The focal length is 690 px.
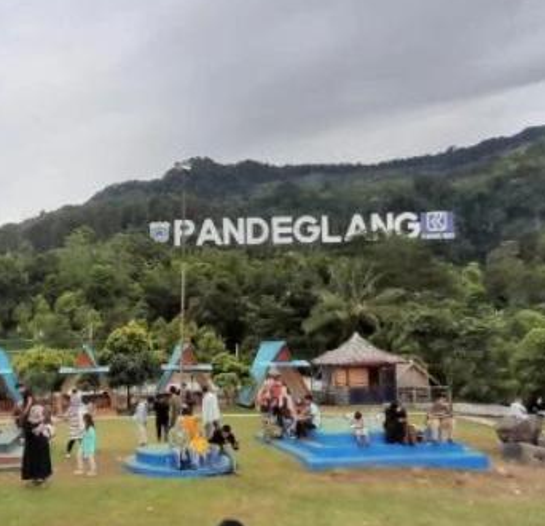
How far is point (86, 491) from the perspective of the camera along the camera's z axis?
1011 cm

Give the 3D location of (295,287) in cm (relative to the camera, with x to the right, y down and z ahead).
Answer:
(131, 169, 4485)

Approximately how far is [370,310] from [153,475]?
28786 millimetres

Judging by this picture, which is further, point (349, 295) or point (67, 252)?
point (67, 252)

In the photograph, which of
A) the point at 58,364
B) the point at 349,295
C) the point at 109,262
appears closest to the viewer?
the point at 58,364

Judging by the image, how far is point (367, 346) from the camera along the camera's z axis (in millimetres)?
33062

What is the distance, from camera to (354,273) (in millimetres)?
45307

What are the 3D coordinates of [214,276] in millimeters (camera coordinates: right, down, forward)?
(-3983, 986, 46752)

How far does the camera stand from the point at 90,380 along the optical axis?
1249 inches

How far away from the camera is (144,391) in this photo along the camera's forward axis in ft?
93.4

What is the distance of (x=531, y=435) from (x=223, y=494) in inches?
322

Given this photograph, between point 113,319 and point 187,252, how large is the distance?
60.1 ft

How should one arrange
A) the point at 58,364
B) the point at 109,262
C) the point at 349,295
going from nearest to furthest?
the point at 58,364
the point at 349,295
the point at 109,262

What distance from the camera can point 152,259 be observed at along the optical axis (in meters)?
59.8

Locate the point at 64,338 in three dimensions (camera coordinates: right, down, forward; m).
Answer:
(-11.46, 4.10, 36.91)

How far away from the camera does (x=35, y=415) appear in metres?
10.6

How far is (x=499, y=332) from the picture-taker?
27.1 metres

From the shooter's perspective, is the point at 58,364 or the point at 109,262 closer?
the point at 58,364

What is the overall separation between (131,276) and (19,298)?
1123cm

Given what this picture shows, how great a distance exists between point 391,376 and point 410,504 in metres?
23.5

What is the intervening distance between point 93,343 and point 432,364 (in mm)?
18400

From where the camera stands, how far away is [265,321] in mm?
42257
